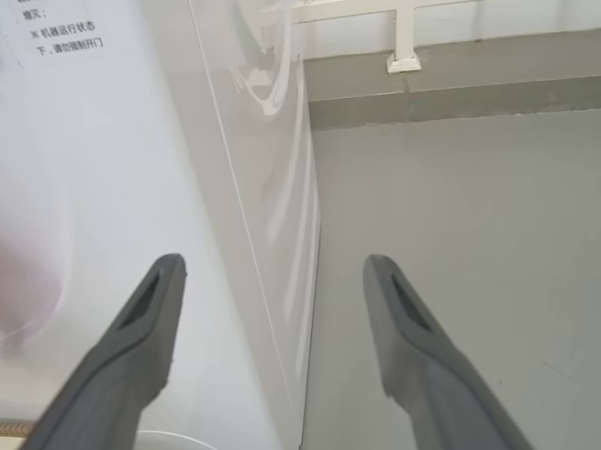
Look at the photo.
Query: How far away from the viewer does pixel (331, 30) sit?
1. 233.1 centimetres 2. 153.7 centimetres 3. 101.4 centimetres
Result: 3. 101.4 centimetres
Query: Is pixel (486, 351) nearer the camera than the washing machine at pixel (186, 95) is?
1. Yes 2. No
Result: 2. No
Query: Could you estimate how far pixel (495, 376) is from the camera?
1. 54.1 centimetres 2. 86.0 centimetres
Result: 1. 54.1 centimetres
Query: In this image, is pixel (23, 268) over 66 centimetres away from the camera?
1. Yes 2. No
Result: 2. No
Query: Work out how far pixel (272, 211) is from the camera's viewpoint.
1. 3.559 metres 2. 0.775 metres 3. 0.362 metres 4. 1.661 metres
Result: 3. 0.362 metres
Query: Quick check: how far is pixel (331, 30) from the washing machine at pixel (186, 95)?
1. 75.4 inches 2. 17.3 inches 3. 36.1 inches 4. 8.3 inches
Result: 3. 36.1 inches
